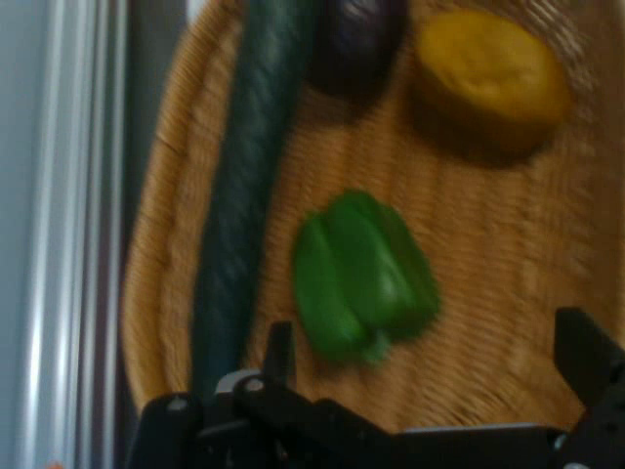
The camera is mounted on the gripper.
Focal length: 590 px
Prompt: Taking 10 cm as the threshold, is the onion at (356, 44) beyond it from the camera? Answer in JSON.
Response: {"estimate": true}

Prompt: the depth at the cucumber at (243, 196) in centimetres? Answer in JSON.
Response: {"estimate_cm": 29.2}

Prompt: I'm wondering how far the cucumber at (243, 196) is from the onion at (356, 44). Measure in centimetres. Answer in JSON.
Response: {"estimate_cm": 11.8}

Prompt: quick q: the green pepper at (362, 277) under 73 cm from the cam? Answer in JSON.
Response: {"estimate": true}

